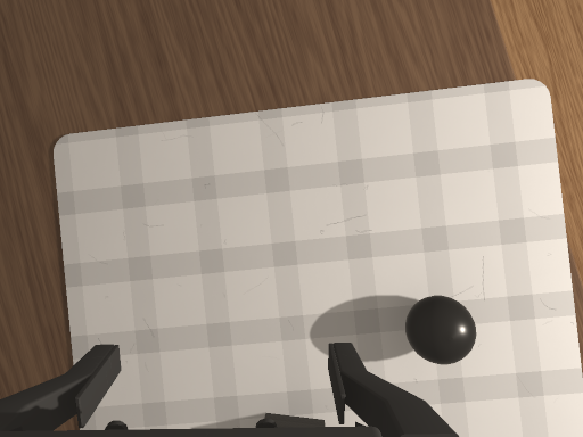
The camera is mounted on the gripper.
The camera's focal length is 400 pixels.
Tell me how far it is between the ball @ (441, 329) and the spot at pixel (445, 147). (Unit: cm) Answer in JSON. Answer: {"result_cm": 10.4}
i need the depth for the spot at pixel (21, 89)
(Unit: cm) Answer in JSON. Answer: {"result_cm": 25.3}
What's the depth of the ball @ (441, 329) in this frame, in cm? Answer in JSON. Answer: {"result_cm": 20.1}
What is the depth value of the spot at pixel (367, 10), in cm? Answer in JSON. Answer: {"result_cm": 24.1}
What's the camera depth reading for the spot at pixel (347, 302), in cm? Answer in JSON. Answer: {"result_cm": 23.8}
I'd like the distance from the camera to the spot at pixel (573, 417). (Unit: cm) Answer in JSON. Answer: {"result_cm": 23.0}
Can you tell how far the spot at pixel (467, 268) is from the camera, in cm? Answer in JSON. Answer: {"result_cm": 23.4}
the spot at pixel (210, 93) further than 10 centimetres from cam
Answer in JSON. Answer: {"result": true}
